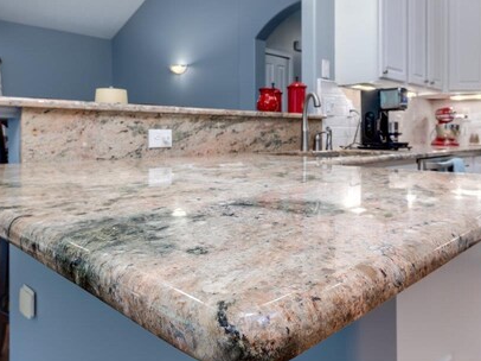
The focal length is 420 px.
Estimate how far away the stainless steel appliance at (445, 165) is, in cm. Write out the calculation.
Edge pixels: (418, 162), (465, 165)
Real size ≈ 28.2 cm
Size in the image = √((465 − 418)² + (165 − 162)²) = 47 px
Distance = focal length × real size ÷ size in the image = 420 × 28.2 ÷ 47 = 252.0 cm
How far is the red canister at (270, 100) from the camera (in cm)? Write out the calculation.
Edge pixels: (269, 86), (269, 112)
Real size ≈ 15.2 cm
Size in the image = 112 − 86 = 26 px
Distance = focal length × real size ÷ size in the image = 420 × 15.2 ÷ 26 = 245.5 cm
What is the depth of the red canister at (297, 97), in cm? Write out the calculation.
Edge pixels: (297, 76), (295, 113)
Real size ≈ 23.2 cm
Size in the image = √((297 − 295)² + (113 − 76)²) = 37 px
Distance = focal length × real size ÷ size in the image = 420 × 23.2 ÷ 37 = 263.4 cm
